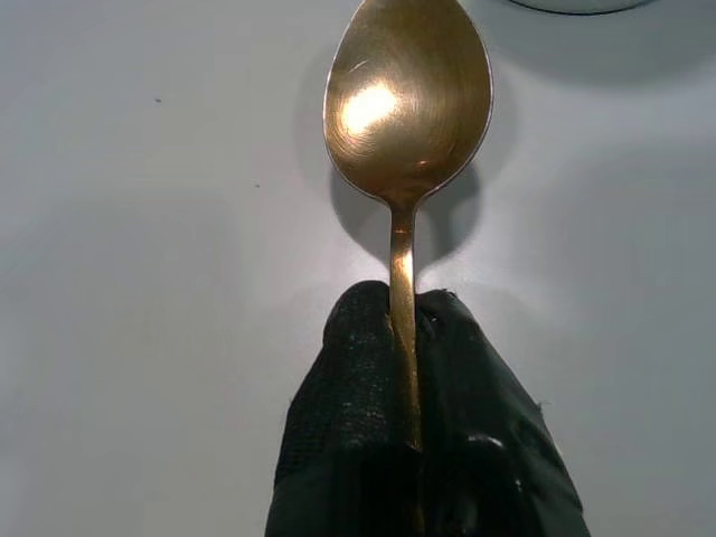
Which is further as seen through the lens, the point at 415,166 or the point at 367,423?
the point at 415,166

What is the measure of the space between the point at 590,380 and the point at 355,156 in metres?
0.078

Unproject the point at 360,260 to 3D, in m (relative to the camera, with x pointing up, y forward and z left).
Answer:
(0.002, 0.103, 0.001)

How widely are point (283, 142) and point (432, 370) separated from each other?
3.48 inches

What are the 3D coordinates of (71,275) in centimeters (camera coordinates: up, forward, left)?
(-0.1, 12.9, 8.4)

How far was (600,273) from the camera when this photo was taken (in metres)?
0.111

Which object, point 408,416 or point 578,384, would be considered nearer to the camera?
point 408,416

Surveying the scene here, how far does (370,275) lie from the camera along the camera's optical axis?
104mm

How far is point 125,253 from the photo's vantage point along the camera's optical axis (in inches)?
5.04

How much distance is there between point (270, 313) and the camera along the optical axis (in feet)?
0.394

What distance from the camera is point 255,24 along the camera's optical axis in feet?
0.481

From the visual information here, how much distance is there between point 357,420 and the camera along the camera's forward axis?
61 mm

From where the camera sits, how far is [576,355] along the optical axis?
106 mm

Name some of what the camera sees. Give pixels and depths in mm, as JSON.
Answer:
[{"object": "gold spoon", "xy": [408, 101], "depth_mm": 110}]

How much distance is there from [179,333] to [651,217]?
0.127m

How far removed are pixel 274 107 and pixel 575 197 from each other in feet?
0.292

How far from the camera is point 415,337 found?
0.085 m

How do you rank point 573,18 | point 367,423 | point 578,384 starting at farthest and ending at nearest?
1. point 573,18
2. point 578,384
3. point 367,423
